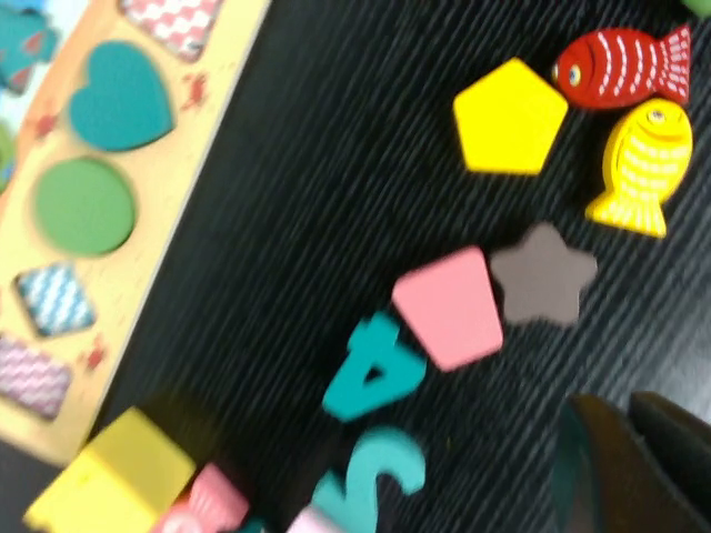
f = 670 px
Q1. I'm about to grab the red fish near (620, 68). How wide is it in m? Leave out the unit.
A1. 0.023

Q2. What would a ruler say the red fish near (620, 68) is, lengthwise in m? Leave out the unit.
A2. 0.040

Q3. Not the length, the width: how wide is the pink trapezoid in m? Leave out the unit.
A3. 0.030

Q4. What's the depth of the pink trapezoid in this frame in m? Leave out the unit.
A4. 0.225

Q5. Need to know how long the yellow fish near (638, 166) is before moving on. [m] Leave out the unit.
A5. 0.040

